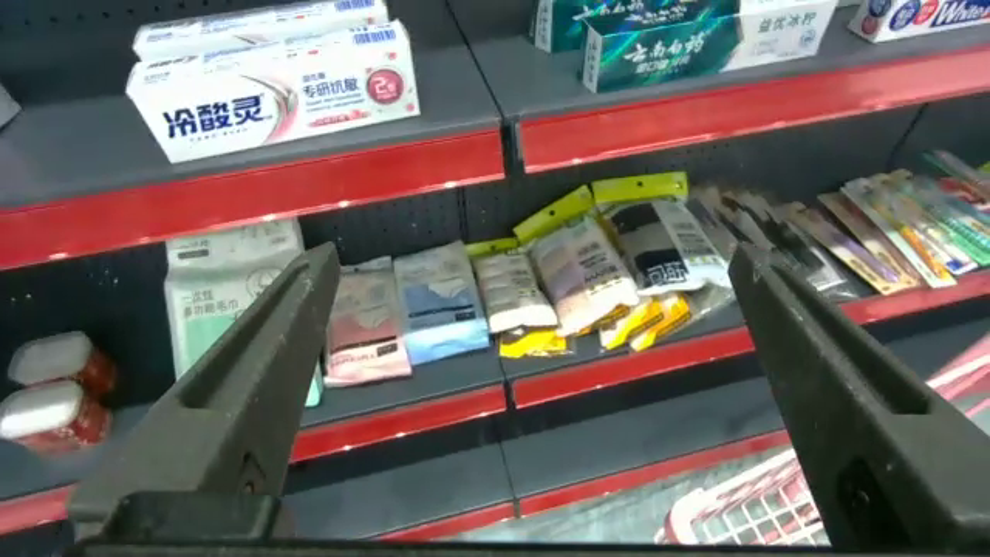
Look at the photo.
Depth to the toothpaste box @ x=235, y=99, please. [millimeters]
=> 349
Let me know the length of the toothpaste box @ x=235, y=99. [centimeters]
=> 18.3
